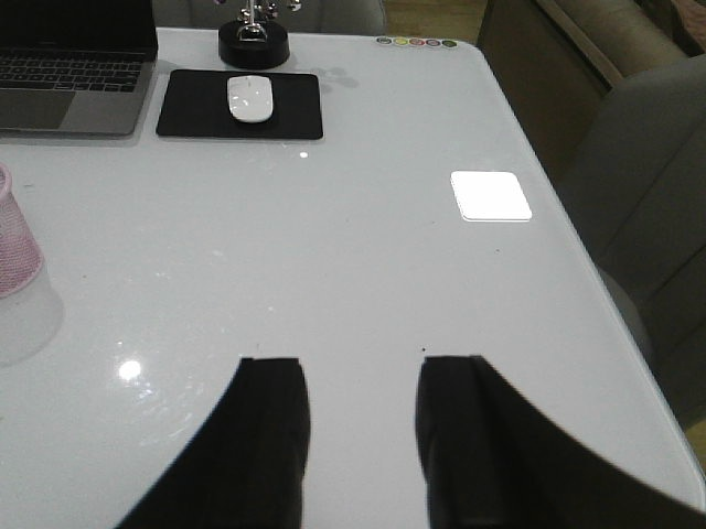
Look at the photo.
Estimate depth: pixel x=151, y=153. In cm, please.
Depth: 65.2 centimetres.
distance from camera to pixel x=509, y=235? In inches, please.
The camera is 23.9 inches from pixel x=509, y=235.
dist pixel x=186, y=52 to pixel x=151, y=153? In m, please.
Estimated: 0.253 metres.
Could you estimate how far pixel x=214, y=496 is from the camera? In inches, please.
Roughly 2.9 inches.
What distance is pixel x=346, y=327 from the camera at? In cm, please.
Looks like 50.1 centimetres.
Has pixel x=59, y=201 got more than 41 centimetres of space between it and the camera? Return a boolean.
True
